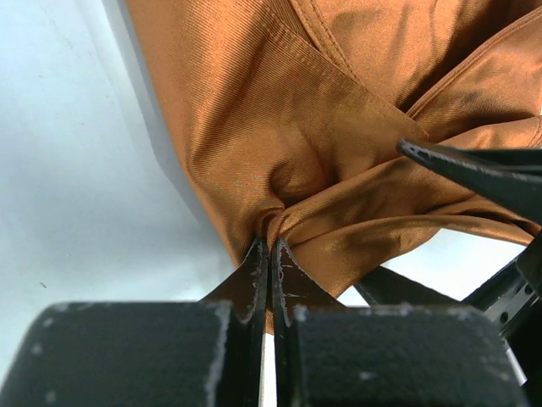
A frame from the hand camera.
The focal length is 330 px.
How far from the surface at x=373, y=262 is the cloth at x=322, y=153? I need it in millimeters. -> 66 millimeters
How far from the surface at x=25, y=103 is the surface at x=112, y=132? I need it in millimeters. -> 23 millimeters
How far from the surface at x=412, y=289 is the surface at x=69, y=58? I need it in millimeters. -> 160 millimeters
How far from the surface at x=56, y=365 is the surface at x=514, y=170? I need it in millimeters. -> 135 millimeters
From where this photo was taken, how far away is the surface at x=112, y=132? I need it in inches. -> 4.1 inches
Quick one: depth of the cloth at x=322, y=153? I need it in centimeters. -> 14.5 centimeters
